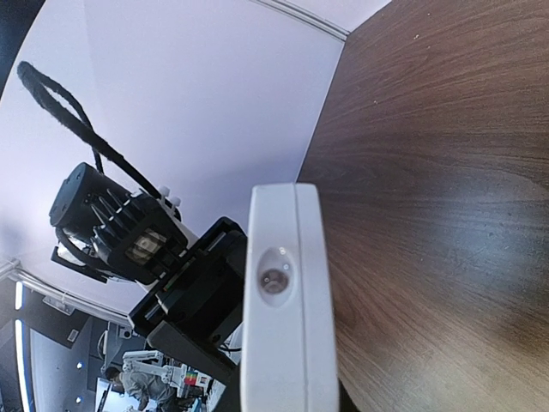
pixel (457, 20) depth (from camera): 0.298 m
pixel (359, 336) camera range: 0.320 m
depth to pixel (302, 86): 0.777 m
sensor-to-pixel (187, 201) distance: 0.743 m
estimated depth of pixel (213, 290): 0.173 m
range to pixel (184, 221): 0.746 m
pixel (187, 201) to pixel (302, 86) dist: 0.449 m
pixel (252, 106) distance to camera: 0.752 m
